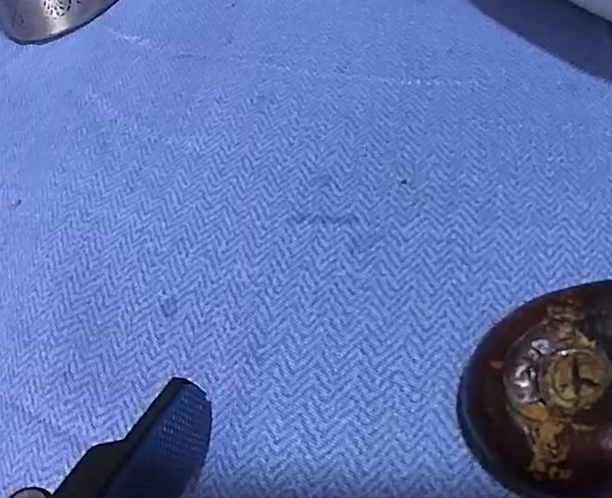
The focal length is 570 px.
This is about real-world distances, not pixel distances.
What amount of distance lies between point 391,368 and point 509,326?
0.029 m

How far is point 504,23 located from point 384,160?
7.6 cm

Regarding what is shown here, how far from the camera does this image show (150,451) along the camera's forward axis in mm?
93

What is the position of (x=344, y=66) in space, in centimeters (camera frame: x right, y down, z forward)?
(1.1, -5.8, 17.5)

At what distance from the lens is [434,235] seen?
5.24 inches

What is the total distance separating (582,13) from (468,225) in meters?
0.107

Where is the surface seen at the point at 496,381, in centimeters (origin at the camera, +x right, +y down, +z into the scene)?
(3.3, 2.4, 9.4)

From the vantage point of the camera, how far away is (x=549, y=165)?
138mm

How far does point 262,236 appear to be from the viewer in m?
0.143

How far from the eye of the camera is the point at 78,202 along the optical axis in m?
0.162

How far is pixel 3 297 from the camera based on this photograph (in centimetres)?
14.7

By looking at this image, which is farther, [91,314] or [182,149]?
[182,149]

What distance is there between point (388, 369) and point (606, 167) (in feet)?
0.263

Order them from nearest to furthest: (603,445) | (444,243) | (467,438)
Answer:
(603,445)
(467,438)
(444,243)

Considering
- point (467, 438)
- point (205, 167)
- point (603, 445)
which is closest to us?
point (603, 445)

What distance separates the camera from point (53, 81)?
0.675ft

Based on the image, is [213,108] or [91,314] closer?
[91,314]

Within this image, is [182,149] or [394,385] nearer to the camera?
[394,385]

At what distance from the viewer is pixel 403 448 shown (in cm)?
10.7

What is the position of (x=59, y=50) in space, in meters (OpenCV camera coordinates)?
(-0.112, -0.083, 0.221)

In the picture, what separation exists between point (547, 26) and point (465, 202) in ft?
0.280

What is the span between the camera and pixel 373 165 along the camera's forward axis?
0.149 meters

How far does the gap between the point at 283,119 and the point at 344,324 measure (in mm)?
71
